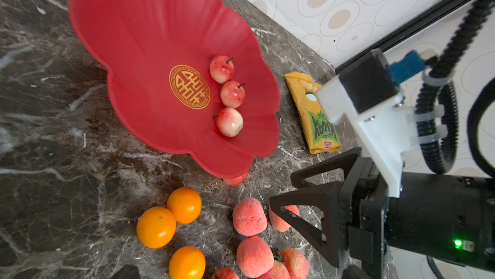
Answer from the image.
[request] One of the pink fruits less wide than 2 cm?
[reply] nope
[request] Camera distance of the pink fruits in centimetres?
[reply] 22.6 cm
[request] What's the distance from my viewpoint to the red fruit bowl in centimetres?
[reply] 23.8 cm
